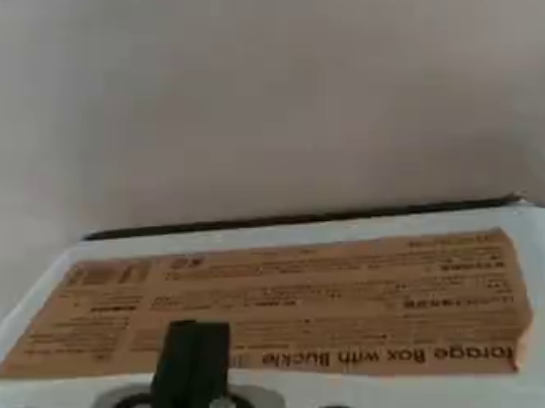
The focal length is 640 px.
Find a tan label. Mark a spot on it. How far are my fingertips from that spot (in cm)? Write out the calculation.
Where the fingertips would meet: pixel (203, 349), depth ~ 15.6 cm
Tan label: pixel (436, 304), depth ~ 17.5 cm
Ahead = object depth - fingertip depth = 17.5 - 15.6 = 1.9 cm
Right of the fingertips ~ 6.3 cm
Down from the fingertips ~ -0.5 cm
Total distance = sqrt(ahead**2 + right**2 + down**2) = sqrt(1.9**2 + 6.3**2 + (-0.5)**2) = 6.6 cm
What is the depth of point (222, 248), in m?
0.234
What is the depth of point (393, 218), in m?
0.226
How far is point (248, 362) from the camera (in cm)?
16.8
